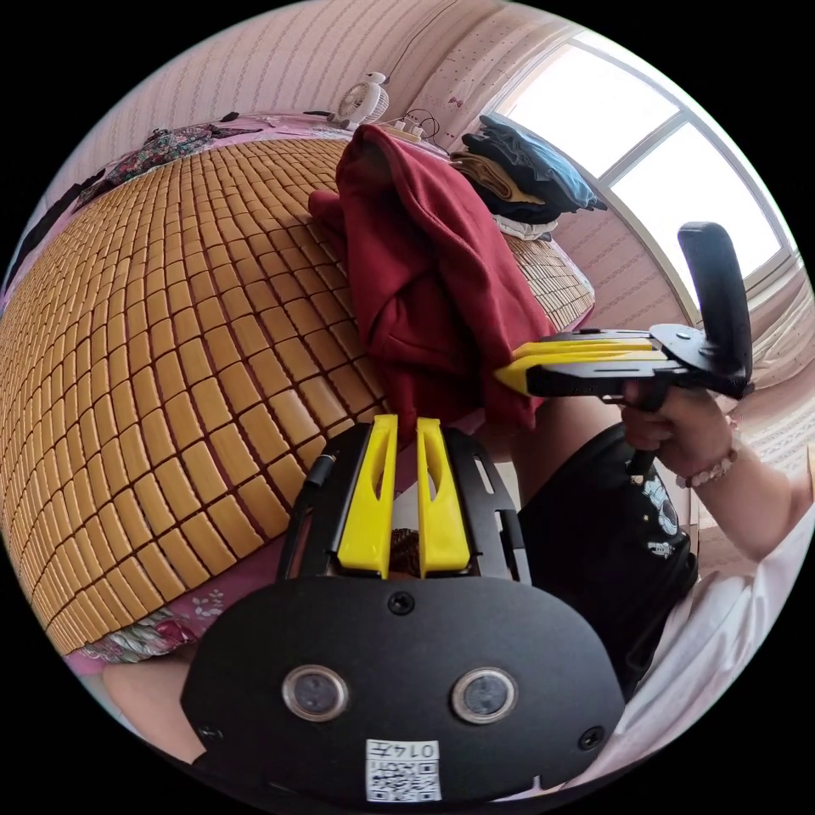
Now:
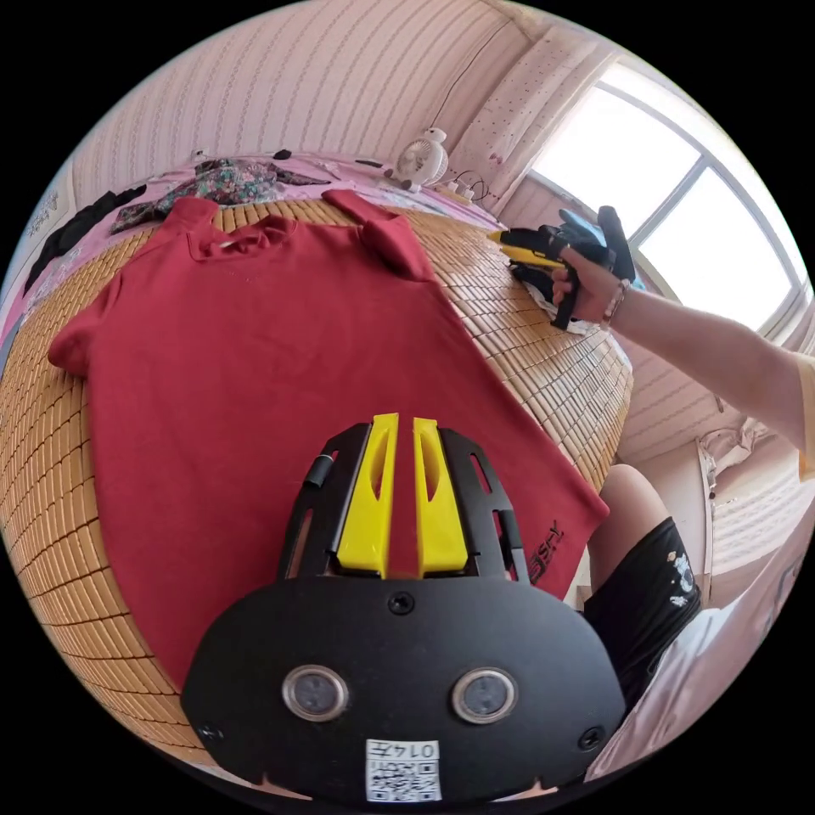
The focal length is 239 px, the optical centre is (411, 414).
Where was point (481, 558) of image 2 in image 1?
on the gripper
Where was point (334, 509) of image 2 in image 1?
on the gripper
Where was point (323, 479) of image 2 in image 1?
on the gripper
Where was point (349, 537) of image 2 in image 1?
on the gripper
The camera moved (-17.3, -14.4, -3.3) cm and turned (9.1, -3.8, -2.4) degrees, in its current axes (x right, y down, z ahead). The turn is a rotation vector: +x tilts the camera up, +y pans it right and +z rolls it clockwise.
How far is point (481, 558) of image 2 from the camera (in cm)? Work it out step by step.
Match in image 1: it moves with the camera, so can't triangulate
Depth ~ 6.1 cm
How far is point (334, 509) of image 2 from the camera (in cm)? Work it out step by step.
Match in image 1: it moves with the camera, so can't triangulate
Depth ~ 7.3 cm
